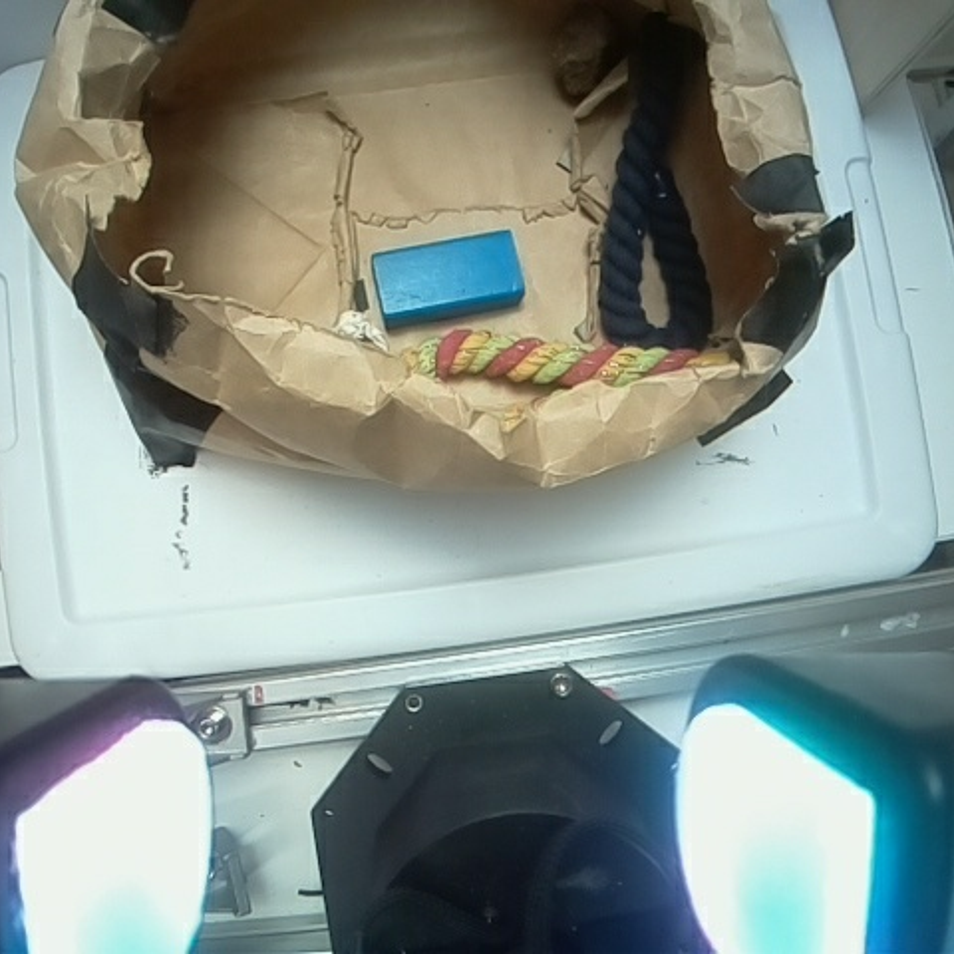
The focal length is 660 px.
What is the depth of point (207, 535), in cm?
28.2
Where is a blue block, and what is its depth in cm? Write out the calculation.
Position in the image: (456, 277)
Edges: (379, 291), (519, 266)
Size in the image = sqrt((519 - 379)^2 + (291 - 266)^2) = 142 px
Real size ≈ 6.1 cm
Distance = focal length * real size / size in the image = 660 * 6.1 / 142 = 28.4 cm
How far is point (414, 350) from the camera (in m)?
0.281
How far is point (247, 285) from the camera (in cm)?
28.9
